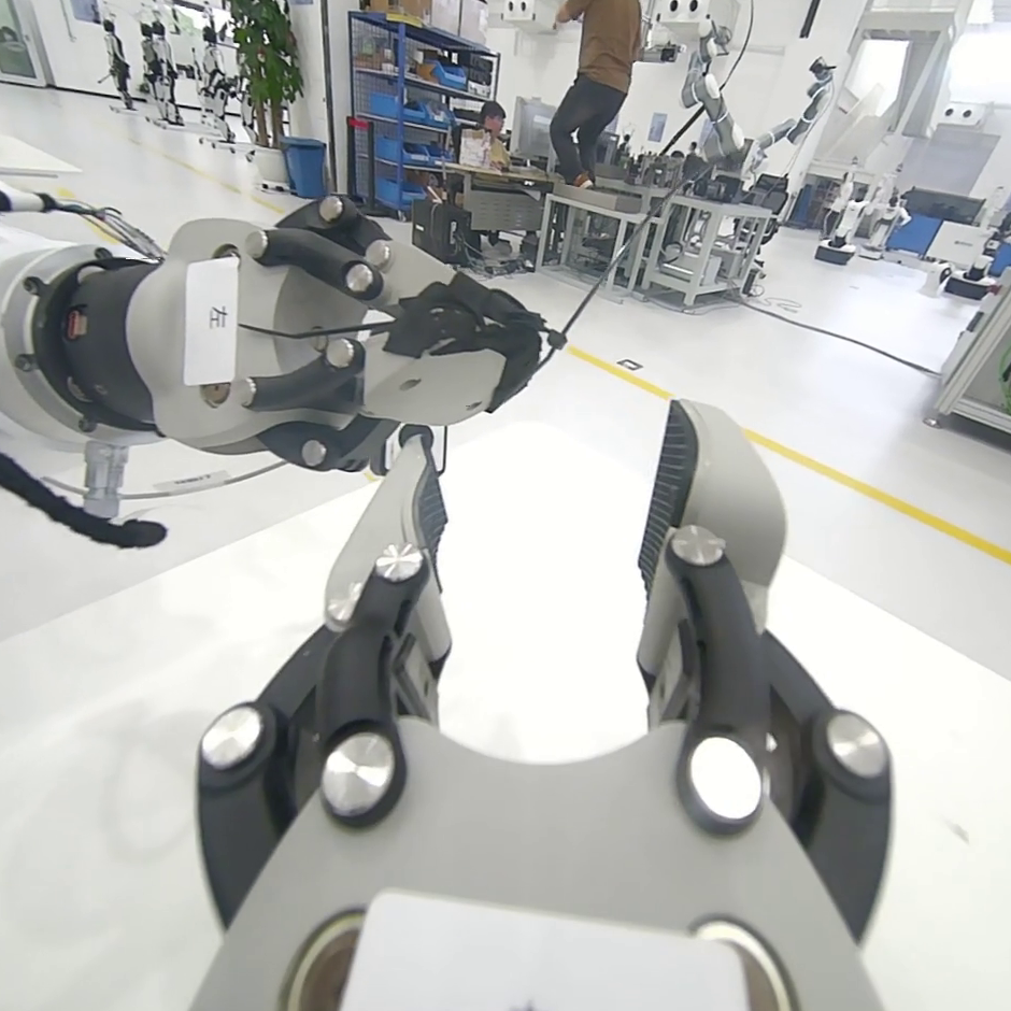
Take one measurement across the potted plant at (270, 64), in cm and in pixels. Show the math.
Physical size ≈ 53.4 cm
Opposite edges: (241, 71), (298, 59)
Size in pixels = √((298 - 241)² + (71 - 59)²) = 58 px
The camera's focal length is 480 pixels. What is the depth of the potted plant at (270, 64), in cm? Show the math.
Distance = focal length × physical size / size in pixels = 480 × 53.4 / 58 = 441.9 cm
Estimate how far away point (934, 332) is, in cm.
429.9
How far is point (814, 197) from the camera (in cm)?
621.5
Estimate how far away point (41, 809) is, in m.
0.24
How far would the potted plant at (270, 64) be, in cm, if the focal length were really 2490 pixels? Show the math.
Distance = focal length × physical size / size in pixels = 2490 × 53.4 / 58 = 2292.5 cm
